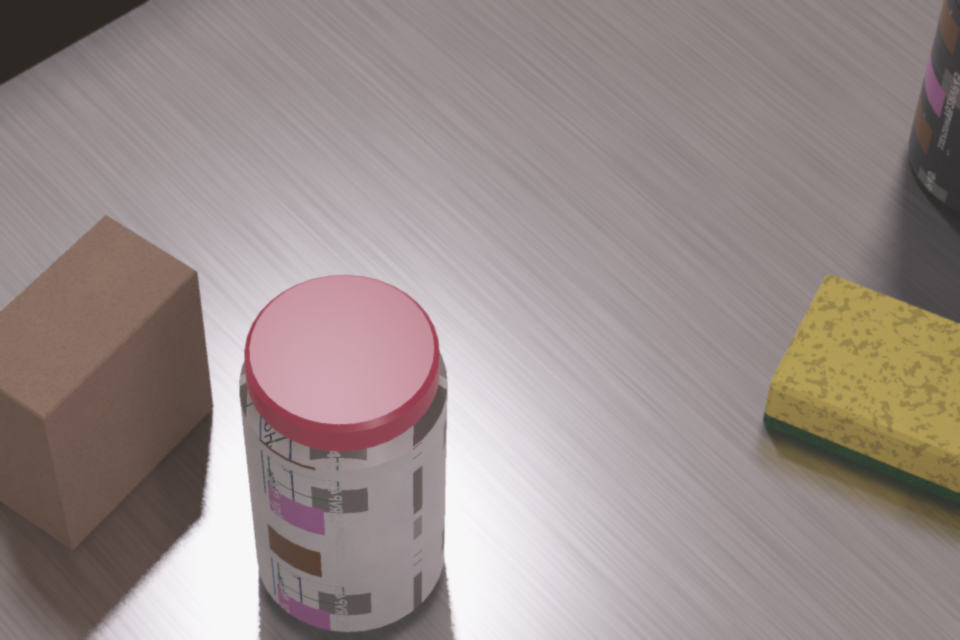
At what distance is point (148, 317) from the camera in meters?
0.850

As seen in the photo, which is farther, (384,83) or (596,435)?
(384,83)

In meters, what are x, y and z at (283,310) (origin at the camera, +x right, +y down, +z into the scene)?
(-0.066, -0.003, 0.796)

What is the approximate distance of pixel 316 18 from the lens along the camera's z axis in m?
1.064

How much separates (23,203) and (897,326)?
0.367 metres

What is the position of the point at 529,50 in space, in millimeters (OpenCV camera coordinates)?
(22, -121, 1055)

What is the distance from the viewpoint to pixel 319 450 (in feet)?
2.562

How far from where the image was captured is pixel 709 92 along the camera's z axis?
104.2 cm

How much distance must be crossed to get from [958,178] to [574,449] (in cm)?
20.5

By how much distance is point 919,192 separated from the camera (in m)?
1.009

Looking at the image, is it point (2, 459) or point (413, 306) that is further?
point (2, 459)

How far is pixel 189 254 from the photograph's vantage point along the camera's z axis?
0.980 meters

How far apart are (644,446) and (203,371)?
175 mm

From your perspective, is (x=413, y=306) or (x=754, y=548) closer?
(x=413, y=306)

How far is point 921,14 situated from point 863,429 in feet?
0.829

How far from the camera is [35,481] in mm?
867

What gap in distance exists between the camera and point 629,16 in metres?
1.069
